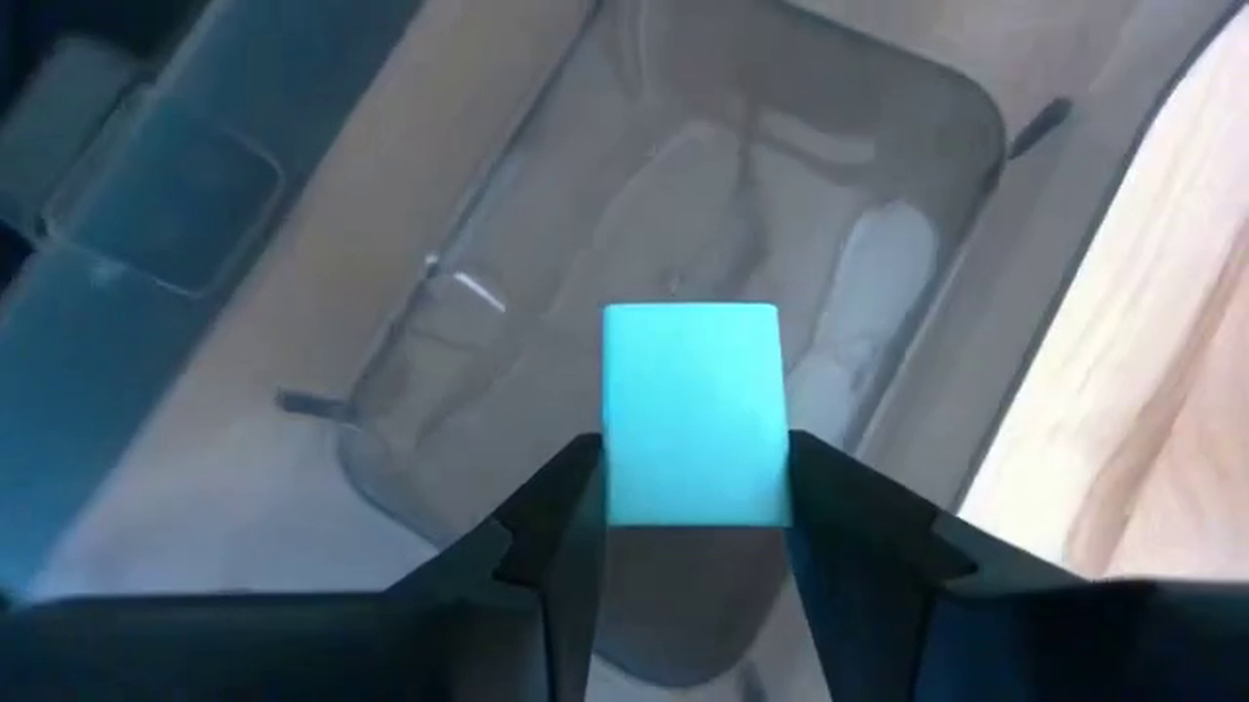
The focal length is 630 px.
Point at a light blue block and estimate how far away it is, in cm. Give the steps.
Position in the image: (695, 428)
Edge pixels: (696, 305), (696, 525)
Apparent span = 525 - 305 = 220 px
Physical span ≈ 3.6 cm
Distance = focal length · physical span / apparent span = 630 · 3.6 / 220 = 10.3 cm
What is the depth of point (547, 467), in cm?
9.1
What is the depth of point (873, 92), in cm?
16.8
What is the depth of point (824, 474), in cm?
8.7
